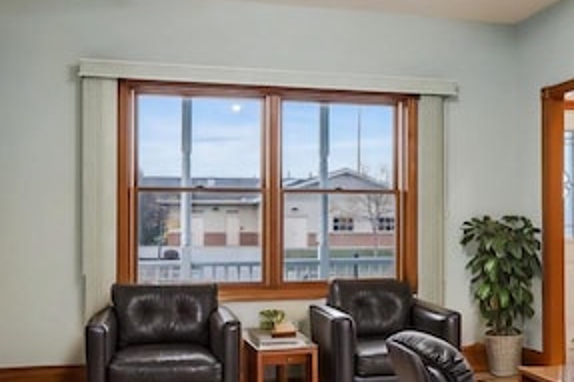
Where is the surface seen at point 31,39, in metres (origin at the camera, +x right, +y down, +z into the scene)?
(-1.90, -1.13, 5.00)

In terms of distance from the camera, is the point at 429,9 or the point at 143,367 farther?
the point at 429,9

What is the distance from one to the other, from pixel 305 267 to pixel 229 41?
1929mm

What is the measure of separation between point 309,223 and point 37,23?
2583 millimetres

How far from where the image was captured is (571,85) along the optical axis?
4.98m

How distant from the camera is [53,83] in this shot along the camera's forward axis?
5.01m

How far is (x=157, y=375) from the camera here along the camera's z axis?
394 centimetres

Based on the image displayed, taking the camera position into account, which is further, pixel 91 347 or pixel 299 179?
pixel 299 179

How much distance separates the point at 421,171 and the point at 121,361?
282 cm

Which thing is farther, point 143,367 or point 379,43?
point 379,43

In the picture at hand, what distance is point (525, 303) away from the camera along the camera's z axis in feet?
17.3

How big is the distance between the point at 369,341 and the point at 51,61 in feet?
10.4

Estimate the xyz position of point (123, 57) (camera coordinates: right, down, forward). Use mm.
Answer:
(-1248, -1021, 5095)

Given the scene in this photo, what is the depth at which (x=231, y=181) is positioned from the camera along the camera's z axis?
5.26 metres

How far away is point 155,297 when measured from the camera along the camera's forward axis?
15.1 ft

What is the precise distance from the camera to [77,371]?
494cm

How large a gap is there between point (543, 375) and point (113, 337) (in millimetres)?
2645

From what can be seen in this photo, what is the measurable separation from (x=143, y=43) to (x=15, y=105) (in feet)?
3.45

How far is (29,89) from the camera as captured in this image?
498 cm

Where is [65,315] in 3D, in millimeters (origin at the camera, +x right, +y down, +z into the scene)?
(-1676, 946, 4969)

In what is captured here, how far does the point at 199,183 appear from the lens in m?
5.23
